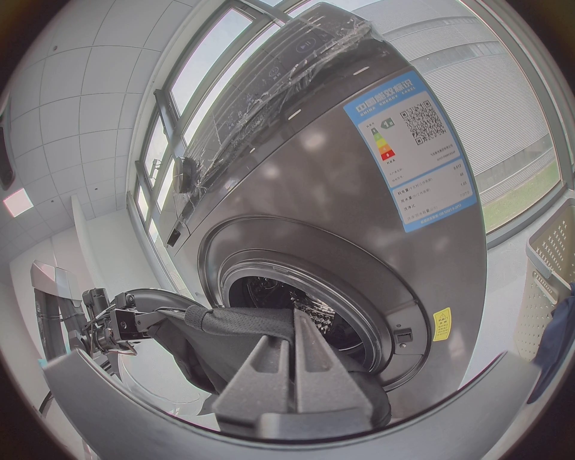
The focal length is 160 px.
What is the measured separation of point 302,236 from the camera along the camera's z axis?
0.545 ft

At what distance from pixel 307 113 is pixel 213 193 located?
0.155 metres

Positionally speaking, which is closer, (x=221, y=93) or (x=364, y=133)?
(x=364, y=133)

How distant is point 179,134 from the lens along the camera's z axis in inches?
50.84

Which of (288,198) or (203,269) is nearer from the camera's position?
(288,198)

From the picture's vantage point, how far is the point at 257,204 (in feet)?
0.564

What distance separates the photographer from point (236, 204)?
0.612 feet

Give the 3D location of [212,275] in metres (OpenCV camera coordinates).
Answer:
(-0.161, 0.098, 0.311)

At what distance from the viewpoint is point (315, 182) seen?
5.23 inches

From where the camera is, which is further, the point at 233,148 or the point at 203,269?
the point at 203,269

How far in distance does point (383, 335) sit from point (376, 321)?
2.9 centimetres

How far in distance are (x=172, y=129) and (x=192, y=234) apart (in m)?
1.867

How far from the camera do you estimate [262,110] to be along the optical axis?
12.3 cm

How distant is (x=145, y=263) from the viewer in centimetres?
280.7

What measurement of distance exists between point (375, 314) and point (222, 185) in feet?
0.809

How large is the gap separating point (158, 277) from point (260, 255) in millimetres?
4291

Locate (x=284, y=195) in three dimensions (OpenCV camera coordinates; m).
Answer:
(-0.003, -0.035, 0.152)

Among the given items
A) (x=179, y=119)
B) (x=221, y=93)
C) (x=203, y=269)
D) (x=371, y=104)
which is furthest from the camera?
(x=179, y=119)

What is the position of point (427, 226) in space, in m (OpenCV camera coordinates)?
(0.112, -0.003, 0.099)

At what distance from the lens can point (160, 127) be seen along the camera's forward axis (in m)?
1.434

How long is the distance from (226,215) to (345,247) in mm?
154

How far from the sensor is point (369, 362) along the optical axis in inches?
7.04

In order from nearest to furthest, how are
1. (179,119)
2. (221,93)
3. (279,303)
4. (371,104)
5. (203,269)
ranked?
(371,104) → (221,93) → (203,269) → (279,303) → (179,119)
